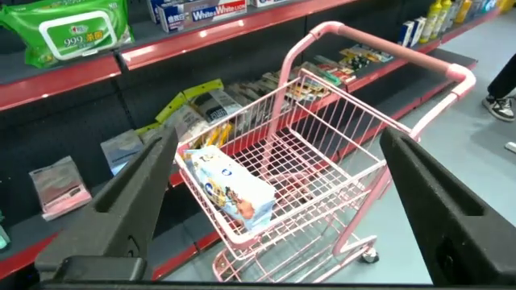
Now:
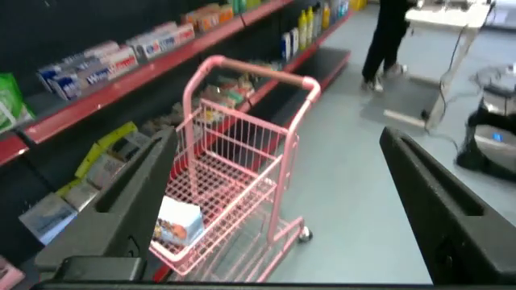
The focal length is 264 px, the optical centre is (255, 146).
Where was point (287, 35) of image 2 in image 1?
[410, 22]
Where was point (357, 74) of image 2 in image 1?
[480, 89]
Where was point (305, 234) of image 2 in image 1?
[371, 255]
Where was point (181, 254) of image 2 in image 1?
[243, 237]
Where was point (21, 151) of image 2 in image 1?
[113, 74]
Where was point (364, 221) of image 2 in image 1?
hidden
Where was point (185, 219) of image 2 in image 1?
[255, 197]
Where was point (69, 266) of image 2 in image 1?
on the gripper
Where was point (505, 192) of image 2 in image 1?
out of view
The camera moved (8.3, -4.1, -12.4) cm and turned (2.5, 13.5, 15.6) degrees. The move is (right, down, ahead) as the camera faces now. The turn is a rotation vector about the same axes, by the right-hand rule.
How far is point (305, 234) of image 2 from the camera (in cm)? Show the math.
In image 1: (371, 255)
Lens distortion: small
With the camera's turn undone = (371, 255) rotated by (-2.5, -13.5, -15.6) degrees = (329, 234)
Parallax in x = 329 - 305 = 24 px
Pixels from centre = 329 - 255 = 74 px
Depth = (focal length * move right - pixels from centre * move ahead) / parallax = (264 * 8.3 - 74 * (-12.4)) / 24 = (2191.2 - (-917.6)) / 24 = 3108.8 / 24 = 129.5 cm
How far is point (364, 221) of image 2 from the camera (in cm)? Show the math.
In image 1: hidden, so can't triangulate
Depth ≈ 143.3 cm
